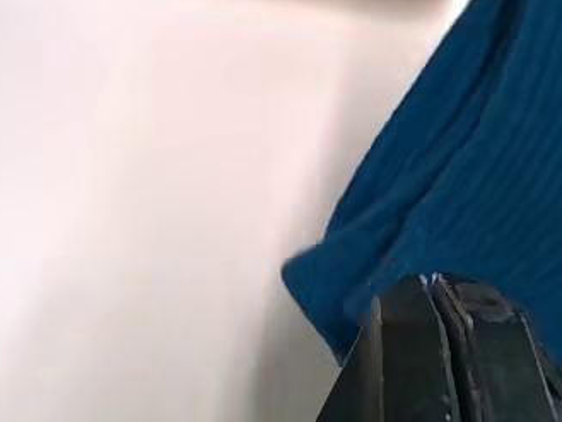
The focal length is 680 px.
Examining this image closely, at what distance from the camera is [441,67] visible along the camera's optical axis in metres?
0.132

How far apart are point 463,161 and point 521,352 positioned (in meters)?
0.062

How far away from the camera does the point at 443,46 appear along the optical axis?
0.134 metres

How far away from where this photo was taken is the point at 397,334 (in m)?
0.071

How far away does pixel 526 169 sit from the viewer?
0.125m

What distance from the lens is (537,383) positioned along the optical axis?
63mm

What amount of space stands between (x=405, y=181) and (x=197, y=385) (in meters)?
0.100

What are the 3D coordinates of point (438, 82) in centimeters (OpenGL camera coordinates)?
(3.1, 2.5, -13.2)

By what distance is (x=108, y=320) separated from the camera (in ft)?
0.688

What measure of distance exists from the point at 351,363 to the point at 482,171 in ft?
0.206

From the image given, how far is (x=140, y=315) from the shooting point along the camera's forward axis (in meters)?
0.211

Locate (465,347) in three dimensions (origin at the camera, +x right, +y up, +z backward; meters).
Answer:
(0.019, -0.014, -0.068)

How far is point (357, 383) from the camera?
0.223ft

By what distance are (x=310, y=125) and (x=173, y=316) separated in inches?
4.05

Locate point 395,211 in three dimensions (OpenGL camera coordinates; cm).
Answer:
(2.1, 0.0, -12.4)

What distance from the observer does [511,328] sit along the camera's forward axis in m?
0.070

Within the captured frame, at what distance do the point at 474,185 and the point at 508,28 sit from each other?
33 mm

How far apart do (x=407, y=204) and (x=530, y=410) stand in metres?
0.066
